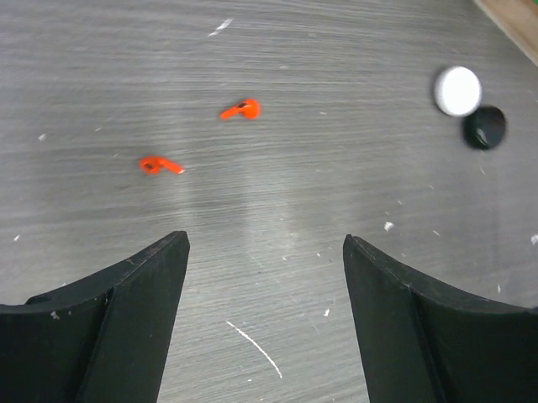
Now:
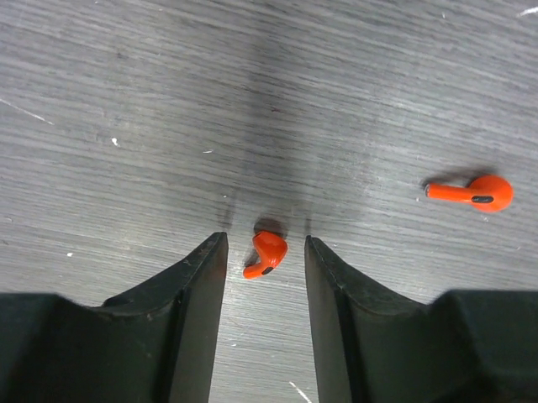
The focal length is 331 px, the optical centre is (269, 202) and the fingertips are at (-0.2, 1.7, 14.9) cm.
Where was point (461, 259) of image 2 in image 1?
[268, 156]
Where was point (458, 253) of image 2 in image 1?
[263, 152]
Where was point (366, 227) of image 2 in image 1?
[204, 151]
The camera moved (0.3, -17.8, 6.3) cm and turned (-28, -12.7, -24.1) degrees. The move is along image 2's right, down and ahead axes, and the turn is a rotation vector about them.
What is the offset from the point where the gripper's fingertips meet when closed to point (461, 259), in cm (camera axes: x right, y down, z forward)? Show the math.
Same point in image 1: (268, 156)
Lens distortion: small
Corrected for the turn = (268, 156) rotated by (28, 12.7, 24.1) degrees = (414, -15)
Parallax in y = -15 - 259 = -274 px
Pixels from centre = -15 - 202 = -217 px
Depth = (focal length · move down - pixels from centre · move ahead) / parallax = (331 · (-17.8) - (-217) · 6.3) / (-274) = (-5891.8 - (-1367.1)) / (-274) = -4524.7 / (-274) = 16.5 cm
Right of the camera = (x - centre x) · depth / focal length = (461 - 269) · 16.5 / 331 = 9.6 cm
Down from the camera = (y - centre y) · depth / focal length = (259 - 202) · 16.5 / 331 = 2.8 cm
From the fingertips = (right, down, depth) - fingertips = (9.6, 2.8, 16.5) - (-0.2, 1.7, 14.9) = (9.8, 1.1, 1.6) cm
If I closed now, would that point be between the fingertips? no
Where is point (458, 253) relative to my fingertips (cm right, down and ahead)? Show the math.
Same point in image 1: (263, 152)
Lens distortion: small
Corrected for the turn = (263, 152) rotated by (28, 12.7, 24.1) degrees = (411, -23)
Parallax in y = -23 - 253 = -276 px
Pixels from centre = -23 - 202 = -225 px
Depth = (focal length · move down - pixels from centre · move ahead) / parallax = (331 · (-17.8) - (-225) · 6.3) / (-276) = (-5891.8 - (-1417.5)) / (-276) = -4474.3 / (-276) = 16.2 cm
Right of the camera = (x - centre x) · depth / focal length = (458 - 269) · 16.2 / 331 = 9.3 cm
Down from the camera = (y - centre y) · depth / focal length = (253 - 202) · 16.2 / 331 = 2.5 cm
From the fingertips = (right, down, depth) - fingertips = (9.3, 2.5, 16.2) - (-0.2, 1.7, 14.9) = (9.5, 0.8, 1.3) cm
If I closed now, would that point be between the fingertips? no
